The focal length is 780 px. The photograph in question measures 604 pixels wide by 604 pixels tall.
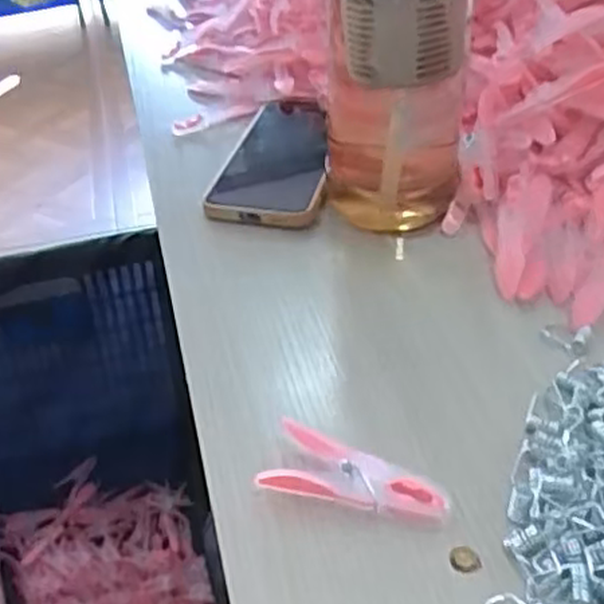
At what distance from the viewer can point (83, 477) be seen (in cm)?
120.2

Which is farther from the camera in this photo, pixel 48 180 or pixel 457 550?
pixel 48 180

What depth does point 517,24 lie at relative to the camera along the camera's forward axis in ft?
1.753

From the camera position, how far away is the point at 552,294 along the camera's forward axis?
44.0 cm

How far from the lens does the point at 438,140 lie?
49.5 centimetres

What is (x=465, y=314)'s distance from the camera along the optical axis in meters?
0.439

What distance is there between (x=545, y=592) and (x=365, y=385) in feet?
0.463

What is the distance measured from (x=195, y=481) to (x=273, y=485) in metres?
0.920

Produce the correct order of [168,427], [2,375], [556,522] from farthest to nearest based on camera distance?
[168,427] → [2,375] → [556,522]

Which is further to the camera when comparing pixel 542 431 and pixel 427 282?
pixel 427 282

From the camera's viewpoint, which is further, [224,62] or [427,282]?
[224,62]

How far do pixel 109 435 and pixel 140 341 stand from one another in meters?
0.193

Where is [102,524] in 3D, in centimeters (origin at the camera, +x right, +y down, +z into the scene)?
(-29.0, 32.2, 113.3)

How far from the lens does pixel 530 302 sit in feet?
1.441

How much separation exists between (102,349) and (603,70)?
0.868 m

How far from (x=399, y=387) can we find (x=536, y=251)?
0.115m

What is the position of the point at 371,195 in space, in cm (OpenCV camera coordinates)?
(4.4, -6.9, 51.0)

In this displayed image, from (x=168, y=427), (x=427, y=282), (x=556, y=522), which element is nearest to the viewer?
(x=556, y=522)

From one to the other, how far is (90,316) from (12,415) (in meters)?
0.221

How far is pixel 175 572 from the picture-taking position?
1.031 m

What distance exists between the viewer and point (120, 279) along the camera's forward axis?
1.116 metres

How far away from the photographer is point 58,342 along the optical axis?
3.788ft

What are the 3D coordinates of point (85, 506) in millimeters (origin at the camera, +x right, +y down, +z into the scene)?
(-328, 308, 1174)
